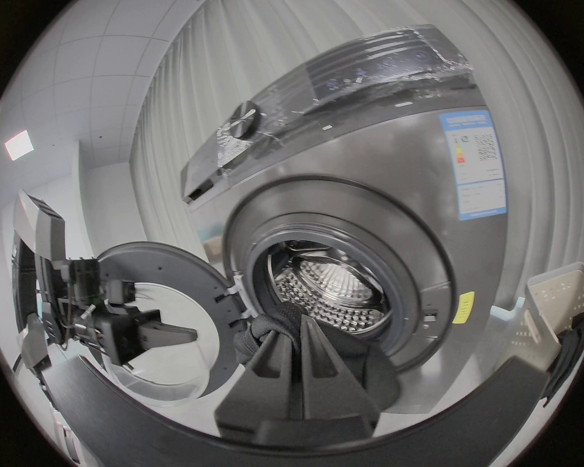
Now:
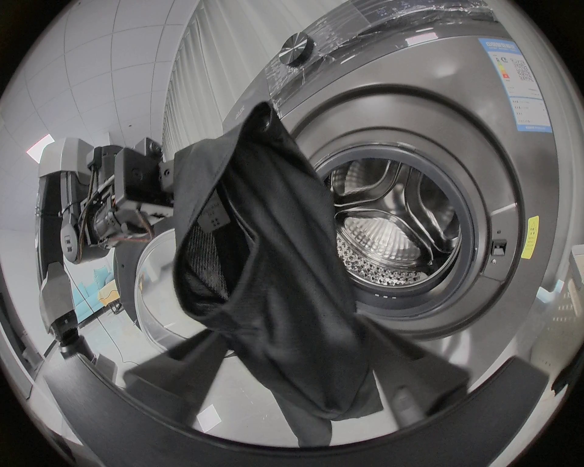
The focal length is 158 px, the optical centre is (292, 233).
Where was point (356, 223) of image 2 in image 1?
[310, 266]
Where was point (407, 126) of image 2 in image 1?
[340, 215]
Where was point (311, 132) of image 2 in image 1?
[253, 208]
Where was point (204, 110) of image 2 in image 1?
[172, 138]
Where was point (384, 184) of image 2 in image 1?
hidden
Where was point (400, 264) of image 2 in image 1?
[354, 303]
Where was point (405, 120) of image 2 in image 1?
[339, 209]
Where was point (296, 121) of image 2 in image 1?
[238, 197]
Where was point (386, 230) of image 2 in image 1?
[339, 274]
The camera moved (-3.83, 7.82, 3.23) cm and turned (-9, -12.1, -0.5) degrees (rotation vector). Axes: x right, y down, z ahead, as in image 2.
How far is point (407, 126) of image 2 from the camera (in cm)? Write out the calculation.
In image 1: (340, 215)
Lens distortion: too large to triangulate
Estimated depth: about 14.3 cm
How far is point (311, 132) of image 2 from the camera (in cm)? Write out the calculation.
In image 1: (253, 208)
Lens distortion: too large to triangulate
Estimated depth: about 23.1 cm
